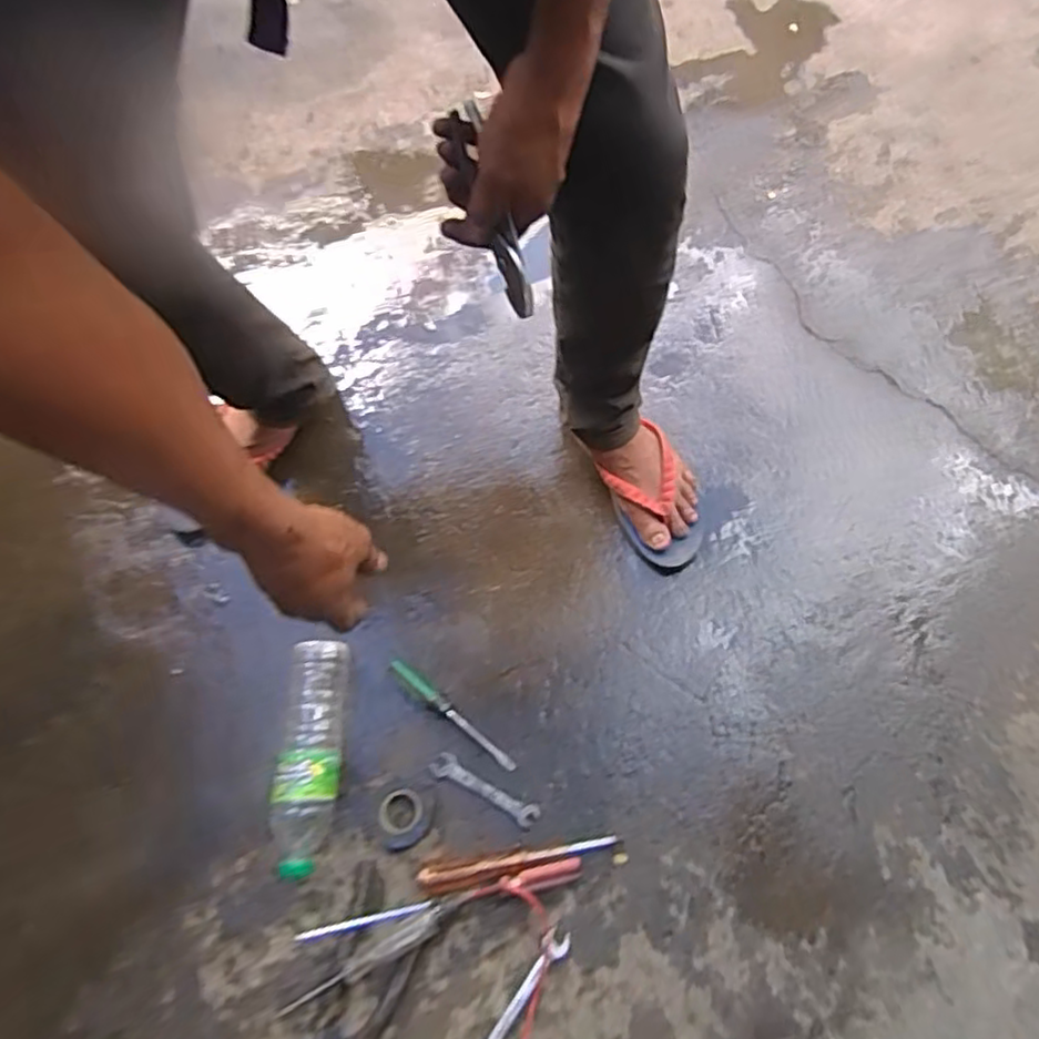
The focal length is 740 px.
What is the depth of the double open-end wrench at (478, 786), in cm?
79.5
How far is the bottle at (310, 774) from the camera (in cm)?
78.9
